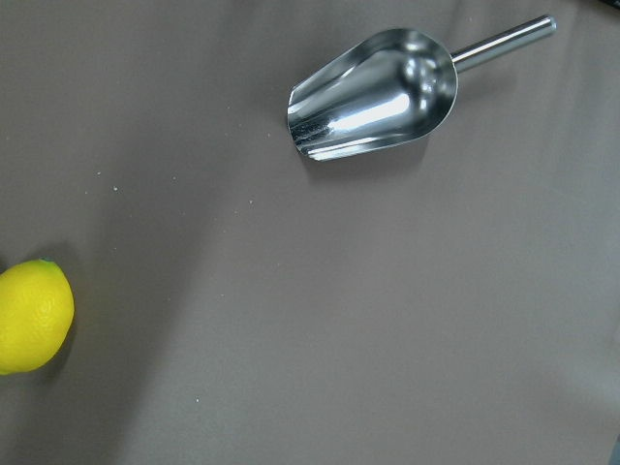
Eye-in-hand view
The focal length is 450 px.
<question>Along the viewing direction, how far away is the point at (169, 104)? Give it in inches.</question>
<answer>16</answer>
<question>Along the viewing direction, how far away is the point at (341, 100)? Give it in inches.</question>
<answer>16</answer>
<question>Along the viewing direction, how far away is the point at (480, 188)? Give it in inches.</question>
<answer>17</answer>
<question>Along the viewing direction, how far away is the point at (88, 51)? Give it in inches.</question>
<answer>15</answer>
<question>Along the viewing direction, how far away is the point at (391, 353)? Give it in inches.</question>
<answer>16</answer>
